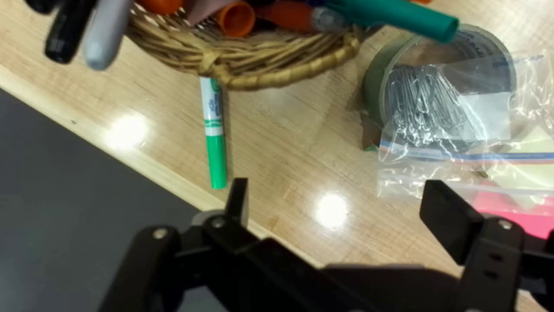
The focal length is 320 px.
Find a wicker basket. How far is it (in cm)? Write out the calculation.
Location: (272, 59)
Opposite edges: (135, 43), (342, 62)
Apparent span = √((342 - 135)² + (62 - 43)²) = 208 px
True span ≈ 8.8 cm
Depth = focal length × true span / apparent span = 320 × 8.8 / 208 = 13.5 cm
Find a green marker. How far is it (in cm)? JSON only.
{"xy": [210, 91], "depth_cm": 24.3}
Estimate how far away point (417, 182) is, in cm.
19.0
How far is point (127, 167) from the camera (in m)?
0.288
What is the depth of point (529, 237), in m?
0.116
